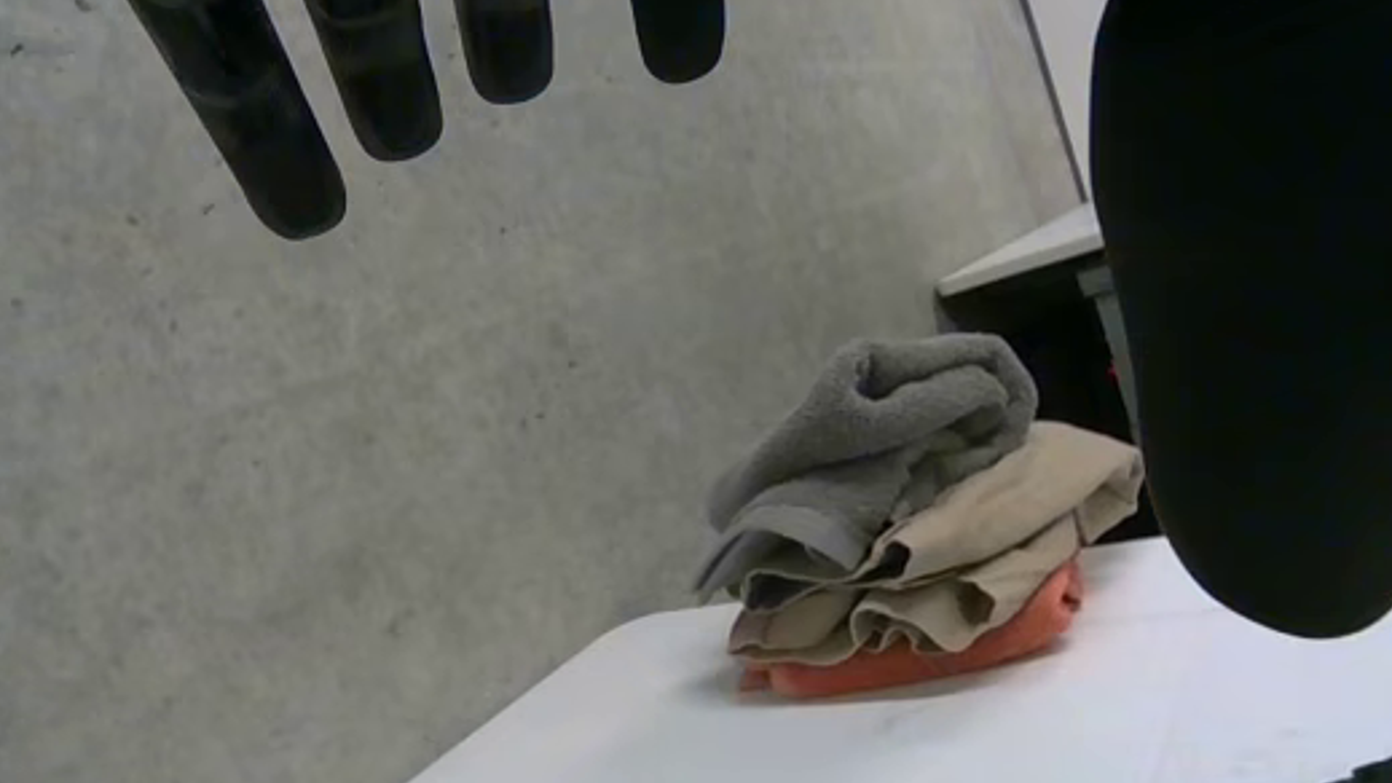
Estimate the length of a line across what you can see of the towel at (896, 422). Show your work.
True size ~ 23.6 cm
Edges: (703, 565), (1005, 342)
Size in the image = sqrt((1005 - 703)**2 + (565 - 342)**2) = 375 px
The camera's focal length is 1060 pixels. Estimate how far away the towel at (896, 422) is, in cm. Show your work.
Distance = focal length * true size / size in the image = 1060 * 23.6 / 375 = 66.7 cm
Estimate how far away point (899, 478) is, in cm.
62.4
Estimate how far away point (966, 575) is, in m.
0.58
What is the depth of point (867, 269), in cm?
159.4
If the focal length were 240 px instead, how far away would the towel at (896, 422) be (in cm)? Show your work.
Distance = focal length * true size / size in the image = 240 * 23.6 / 375 = 15.1 cm
